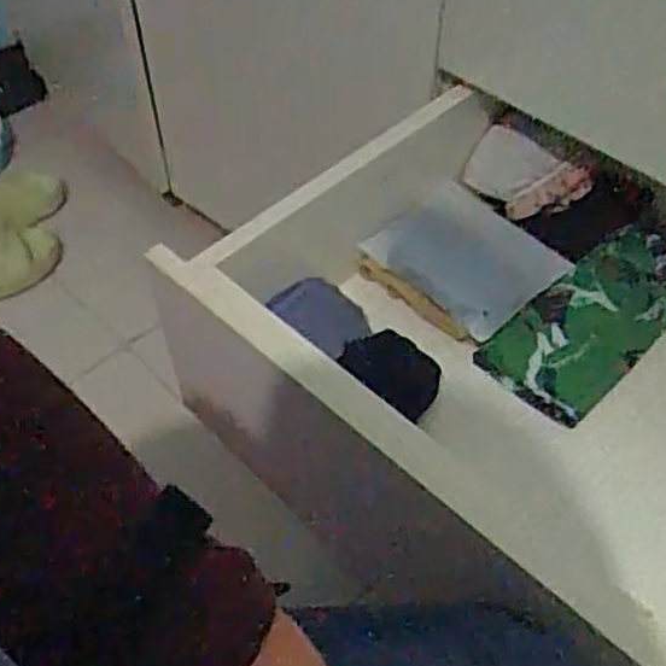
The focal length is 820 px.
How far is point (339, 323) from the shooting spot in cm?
76.5

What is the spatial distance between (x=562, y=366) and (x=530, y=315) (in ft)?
0.178

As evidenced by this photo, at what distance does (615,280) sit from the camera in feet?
2.518

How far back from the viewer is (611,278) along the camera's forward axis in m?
0.769

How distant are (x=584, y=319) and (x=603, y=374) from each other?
0.057 m

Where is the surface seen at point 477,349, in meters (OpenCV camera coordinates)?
(0.126, 0.014, 0.724)

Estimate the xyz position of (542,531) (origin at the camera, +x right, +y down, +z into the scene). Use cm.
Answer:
(15.5, 14.7, 60.8)

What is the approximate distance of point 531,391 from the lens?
706 millimetres

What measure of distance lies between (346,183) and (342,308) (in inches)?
4.47

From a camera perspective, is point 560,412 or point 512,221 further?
point 512,221

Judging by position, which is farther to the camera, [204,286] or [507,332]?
[507,332]

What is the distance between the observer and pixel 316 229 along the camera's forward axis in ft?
2.361

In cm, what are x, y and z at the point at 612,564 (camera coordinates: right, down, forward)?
(21.1, 17.4, 62.0)

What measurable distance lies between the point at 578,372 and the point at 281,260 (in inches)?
10.91

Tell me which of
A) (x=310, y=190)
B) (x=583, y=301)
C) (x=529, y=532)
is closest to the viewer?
(x=529, y=532)

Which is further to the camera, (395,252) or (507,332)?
(395,252)

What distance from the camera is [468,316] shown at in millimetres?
732

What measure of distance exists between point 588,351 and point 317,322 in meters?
0.243

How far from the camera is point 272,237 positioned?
0.670m

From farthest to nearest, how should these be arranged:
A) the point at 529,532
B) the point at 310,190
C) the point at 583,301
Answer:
1. the point at 583,301
2. the point at 310,190
3. the point at 529,532

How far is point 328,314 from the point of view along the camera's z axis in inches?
29.96

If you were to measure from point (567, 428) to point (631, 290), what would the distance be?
16.0cm

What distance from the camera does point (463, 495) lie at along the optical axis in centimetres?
58.9
